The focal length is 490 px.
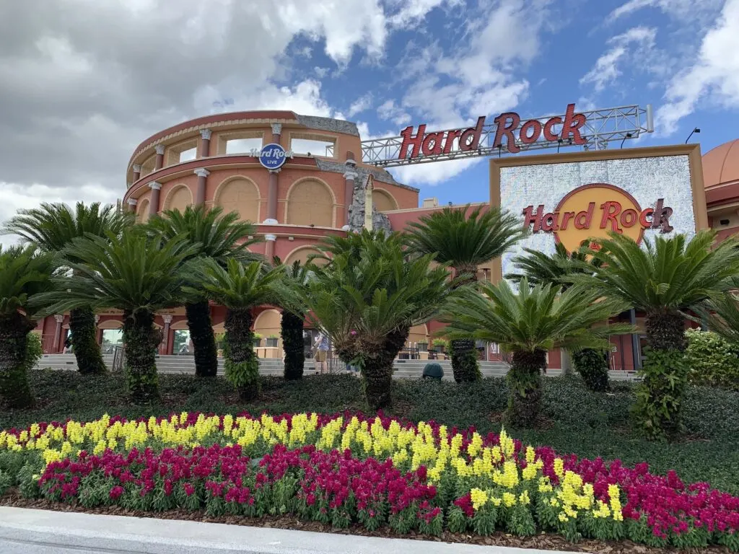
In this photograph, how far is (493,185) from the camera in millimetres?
24953

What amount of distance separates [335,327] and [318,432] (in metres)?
3.18

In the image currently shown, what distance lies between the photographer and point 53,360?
24.8 meters

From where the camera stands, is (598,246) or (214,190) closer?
(598,246)

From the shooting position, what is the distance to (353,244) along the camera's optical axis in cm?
1325

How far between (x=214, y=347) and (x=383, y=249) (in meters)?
7.72

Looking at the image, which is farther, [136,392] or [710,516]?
[136,392]

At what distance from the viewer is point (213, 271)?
12586 mm

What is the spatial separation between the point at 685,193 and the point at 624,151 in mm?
3394

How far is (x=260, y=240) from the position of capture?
16953 mm

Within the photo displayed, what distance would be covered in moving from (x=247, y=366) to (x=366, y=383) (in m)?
3.18

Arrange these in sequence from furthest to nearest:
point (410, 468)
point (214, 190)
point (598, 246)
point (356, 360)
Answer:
point (214, 190) → point (598, 246) → point (356, 360) → point (410, 468)

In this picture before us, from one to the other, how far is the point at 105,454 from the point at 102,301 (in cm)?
643

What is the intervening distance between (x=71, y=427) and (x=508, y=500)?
7284mm

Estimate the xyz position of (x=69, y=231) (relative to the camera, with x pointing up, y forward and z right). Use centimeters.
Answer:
(143, 1553, -949)

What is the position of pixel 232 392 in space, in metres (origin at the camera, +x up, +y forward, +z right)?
(-3.19, 13.50, -3.76)

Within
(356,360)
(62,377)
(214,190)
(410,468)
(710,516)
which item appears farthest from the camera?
(214,190)

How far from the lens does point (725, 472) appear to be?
275 inches

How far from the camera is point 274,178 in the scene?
3378 cm

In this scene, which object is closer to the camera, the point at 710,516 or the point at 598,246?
the point at 710,516

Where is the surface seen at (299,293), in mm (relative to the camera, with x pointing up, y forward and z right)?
(-388, 11234, -1595)

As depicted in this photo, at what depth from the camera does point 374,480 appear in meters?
5.61

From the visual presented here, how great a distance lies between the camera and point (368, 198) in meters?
32.8
